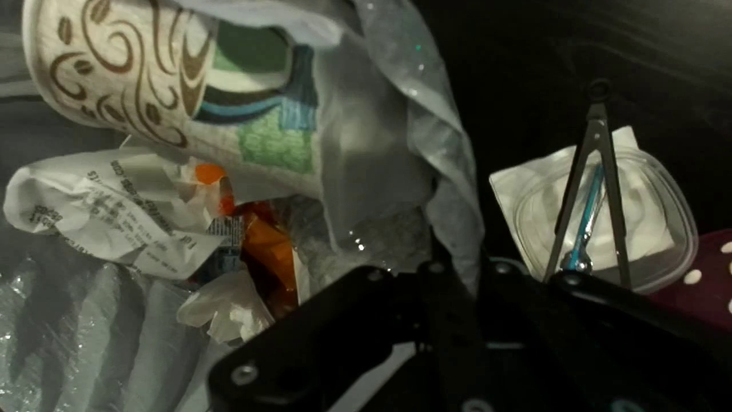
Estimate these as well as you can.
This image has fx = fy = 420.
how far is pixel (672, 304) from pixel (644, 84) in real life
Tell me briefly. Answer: Around 26.8 cm, point to point.
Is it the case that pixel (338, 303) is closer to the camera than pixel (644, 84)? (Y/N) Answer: Y
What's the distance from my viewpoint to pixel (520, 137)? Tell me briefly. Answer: It's about 51.6 cm away.
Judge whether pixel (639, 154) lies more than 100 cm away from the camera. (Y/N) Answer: N
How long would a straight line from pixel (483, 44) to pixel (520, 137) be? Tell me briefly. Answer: I get 11.9 cm.
